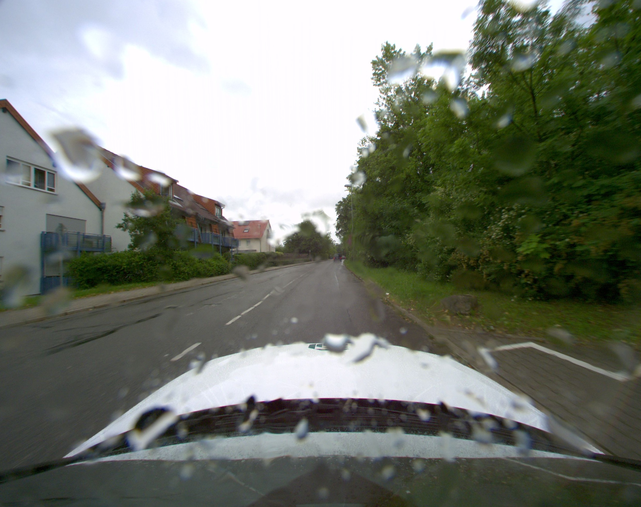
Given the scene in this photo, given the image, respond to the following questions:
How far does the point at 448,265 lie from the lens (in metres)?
8.63

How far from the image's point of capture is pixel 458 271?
26.2 feet

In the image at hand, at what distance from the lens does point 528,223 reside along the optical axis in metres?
5.62

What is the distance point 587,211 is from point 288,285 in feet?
33.5

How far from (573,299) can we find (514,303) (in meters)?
0.96

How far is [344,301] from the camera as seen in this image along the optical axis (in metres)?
7.71

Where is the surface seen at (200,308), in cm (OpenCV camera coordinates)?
(-374, 168, 720)

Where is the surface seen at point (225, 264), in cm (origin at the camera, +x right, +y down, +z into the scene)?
(-919, 114, 2209)

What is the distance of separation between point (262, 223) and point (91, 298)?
44.6m

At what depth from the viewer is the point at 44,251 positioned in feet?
49.0

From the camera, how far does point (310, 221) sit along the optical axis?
248ft

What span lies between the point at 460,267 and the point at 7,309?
48.3 ft

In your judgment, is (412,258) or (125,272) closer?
(412,258)

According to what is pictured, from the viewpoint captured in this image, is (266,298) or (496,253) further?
(266,298)

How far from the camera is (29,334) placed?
5451 mm

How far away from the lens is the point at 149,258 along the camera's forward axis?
15.8 metres

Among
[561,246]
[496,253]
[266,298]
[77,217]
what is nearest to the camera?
[561,246]

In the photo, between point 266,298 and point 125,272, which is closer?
point 266,298

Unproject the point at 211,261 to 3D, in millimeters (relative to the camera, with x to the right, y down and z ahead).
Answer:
(-9434, 757, 19877)

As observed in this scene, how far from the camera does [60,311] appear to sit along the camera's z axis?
7.57 meters

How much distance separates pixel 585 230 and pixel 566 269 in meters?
0.97

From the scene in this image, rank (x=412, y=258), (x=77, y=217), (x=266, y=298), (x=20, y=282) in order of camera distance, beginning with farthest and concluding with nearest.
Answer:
(x=77, y=217) > (x=20, y=282) > (x=412, y=258) > (x=266, y=298)

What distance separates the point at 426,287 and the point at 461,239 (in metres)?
1.85
